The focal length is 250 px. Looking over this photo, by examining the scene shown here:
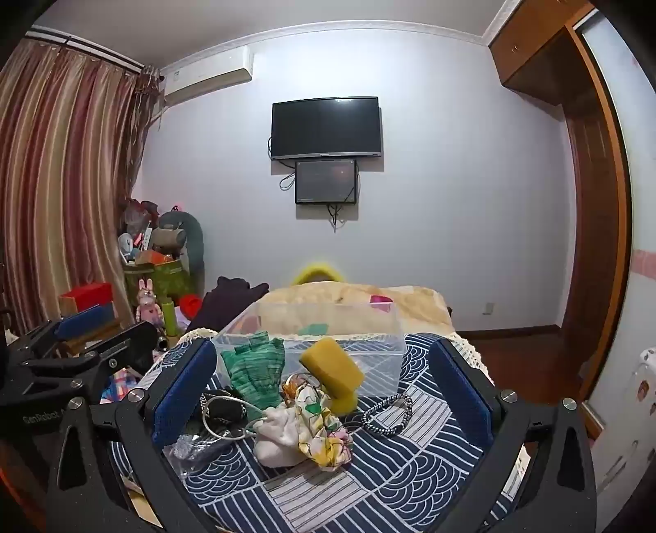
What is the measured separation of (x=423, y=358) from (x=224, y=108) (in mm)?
2074

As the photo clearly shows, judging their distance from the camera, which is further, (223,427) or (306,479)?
(223,427)

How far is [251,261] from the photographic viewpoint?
5.852 feet

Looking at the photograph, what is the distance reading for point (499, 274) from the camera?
1.530 metres

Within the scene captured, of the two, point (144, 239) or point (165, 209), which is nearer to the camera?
point (144, 239)

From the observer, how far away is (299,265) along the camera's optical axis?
1739 mm

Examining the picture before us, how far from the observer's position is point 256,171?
1.642 m

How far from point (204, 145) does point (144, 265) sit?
1.019 meters

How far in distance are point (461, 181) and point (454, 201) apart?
152 mm

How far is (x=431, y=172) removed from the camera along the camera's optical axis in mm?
1469

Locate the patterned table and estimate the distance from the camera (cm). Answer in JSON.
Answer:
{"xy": [410, 472], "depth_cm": 17.3}

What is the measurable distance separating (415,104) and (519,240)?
1.233 metres

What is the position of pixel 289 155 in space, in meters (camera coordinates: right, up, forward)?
(-0.207, 0.766, 1.524)

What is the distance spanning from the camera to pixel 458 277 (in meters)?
1.587

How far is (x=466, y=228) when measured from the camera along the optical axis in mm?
1507

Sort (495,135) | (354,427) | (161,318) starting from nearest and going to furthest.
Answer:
(354,427), (161,318), (495,135)

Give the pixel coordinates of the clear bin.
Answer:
(369, 328)

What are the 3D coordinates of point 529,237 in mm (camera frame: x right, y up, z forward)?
(1572, 268, 1425)

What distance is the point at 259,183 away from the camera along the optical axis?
165.8 cm
